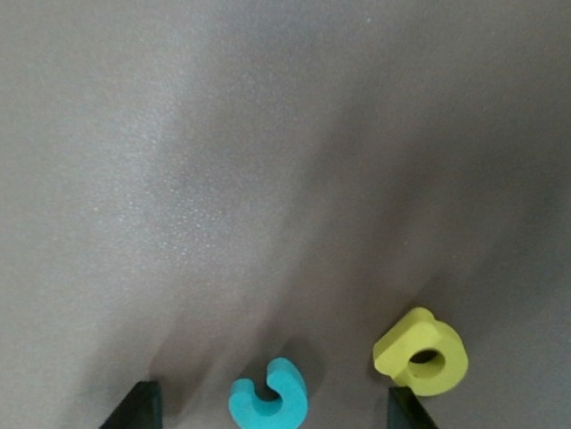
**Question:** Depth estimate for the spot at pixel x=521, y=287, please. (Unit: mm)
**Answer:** Roughly 144 millimetres

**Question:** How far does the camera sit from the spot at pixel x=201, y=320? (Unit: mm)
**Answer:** Roughly 148 millimetres

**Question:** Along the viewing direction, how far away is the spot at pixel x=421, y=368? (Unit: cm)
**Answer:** Roughly 14.7 centimetres

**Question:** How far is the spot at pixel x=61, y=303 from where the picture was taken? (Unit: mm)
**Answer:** Roughly 148 millimetres

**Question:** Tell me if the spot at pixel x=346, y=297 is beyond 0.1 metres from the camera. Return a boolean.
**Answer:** True

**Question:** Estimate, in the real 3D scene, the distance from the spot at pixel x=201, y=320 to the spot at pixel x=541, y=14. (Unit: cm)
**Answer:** Roughly 14.0 centimetres

